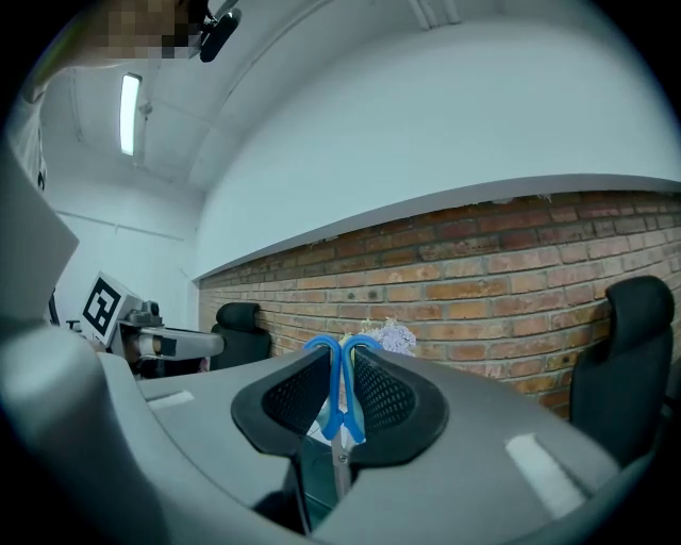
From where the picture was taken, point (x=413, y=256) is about 18.4 inches away.
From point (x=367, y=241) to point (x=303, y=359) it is 20.3 inches.
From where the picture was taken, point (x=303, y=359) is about 3.3 inches away.
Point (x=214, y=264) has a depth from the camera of 47.6 inches.
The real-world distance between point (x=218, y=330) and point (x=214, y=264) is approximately 24.9 inches.
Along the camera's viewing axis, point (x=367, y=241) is 22.1 inches out.
